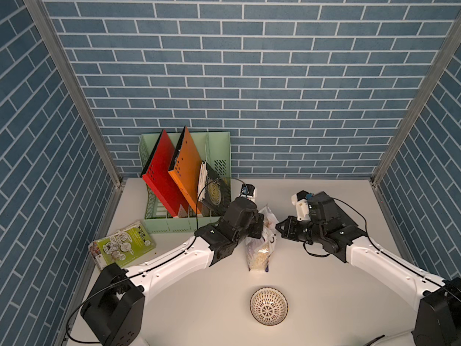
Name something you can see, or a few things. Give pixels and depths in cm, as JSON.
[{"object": "mint green file crate", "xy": [213, 148], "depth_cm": 105.6}, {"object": "red perforated divider", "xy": [155, 171], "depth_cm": 86.5}]
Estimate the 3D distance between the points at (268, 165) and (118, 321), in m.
0.919
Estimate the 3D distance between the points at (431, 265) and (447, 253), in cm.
8.9
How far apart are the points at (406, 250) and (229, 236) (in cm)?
81.2
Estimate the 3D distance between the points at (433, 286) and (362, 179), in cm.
87.8
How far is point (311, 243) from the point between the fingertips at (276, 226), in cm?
14.3
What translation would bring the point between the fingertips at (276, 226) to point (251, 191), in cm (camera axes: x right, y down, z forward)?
-8.8, -10.4, -13.3
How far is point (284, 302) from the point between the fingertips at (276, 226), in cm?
23.4
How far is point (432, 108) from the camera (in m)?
0.936
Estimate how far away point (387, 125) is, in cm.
106.2
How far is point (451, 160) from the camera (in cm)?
84.5
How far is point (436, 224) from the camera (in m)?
0.902
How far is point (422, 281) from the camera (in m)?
0.477
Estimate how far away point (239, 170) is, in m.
1.243
